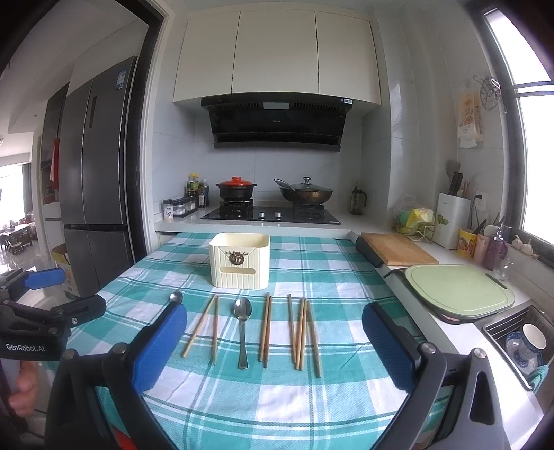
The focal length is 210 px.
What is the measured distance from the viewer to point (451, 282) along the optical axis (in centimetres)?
43.7

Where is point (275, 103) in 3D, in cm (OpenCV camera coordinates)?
(1.3, -80.0, 107.2)

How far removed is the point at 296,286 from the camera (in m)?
0.601

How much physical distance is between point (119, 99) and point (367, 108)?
1513 millimetres

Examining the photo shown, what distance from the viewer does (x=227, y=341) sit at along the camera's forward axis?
38.0 cm

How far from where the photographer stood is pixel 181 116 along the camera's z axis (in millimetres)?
1170

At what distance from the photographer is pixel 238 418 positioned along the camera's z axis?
0.711 feet

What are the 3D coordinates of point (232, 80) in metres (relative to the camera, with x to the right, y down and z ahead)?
(-0.238, -0.922, 0.966)

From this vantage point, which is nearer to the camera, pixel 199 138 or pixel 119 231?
pixel 119 231

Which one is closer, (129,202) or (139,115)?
(139,115)

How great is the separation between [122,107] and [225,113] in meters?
0.666

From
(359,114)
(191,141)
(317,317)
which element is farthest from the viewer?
(191,141)

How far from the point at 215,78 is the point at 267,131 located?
500mm

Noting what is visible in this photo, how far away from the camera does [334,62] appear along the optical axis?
895mm

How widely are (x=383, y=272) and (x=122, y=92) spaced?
154.0 cm

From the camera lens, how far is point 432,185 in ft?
2.707

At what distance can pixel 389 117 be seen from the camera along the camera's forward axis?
898 mm

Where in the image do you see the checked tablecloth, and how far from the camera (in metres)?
(312, 408), 0.237 metres
